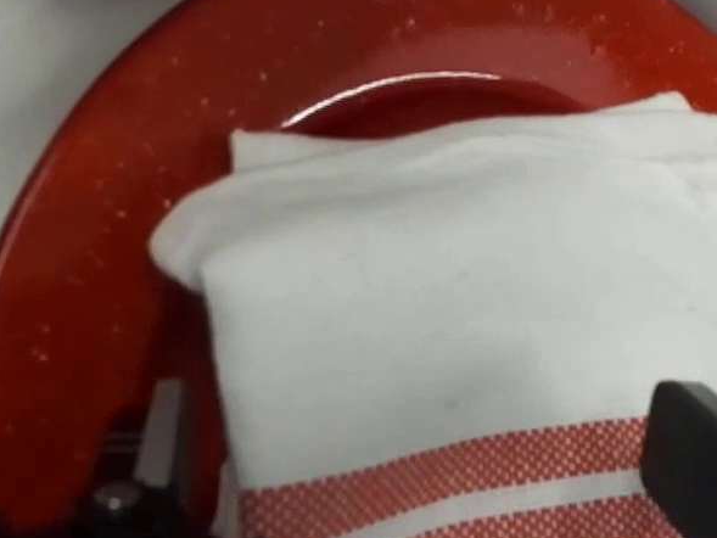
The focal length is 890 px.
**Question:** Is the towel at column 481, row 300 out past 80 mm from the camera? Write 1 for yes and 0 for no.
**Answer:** 1

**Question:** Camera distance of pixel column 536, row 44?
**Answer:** The camera is 229 mm from pixel column 536, row 44.

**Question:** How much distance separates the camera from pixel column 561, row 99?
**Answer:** Its depth is about 233 mm.

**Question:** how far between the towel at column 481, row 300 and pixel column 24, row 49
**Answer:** Around 108 mm.

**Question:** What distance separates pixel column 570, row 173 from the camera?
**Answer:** Maybe 188 mm.

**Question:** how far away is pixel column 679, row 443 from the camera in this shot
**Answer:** Close to 161 mm.

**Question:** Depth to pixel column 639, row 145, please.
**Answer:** Roughly 196 mm from the viewpoint.

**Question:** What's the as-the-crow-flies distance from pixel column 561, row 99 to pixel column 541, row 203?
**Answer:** 59 mm

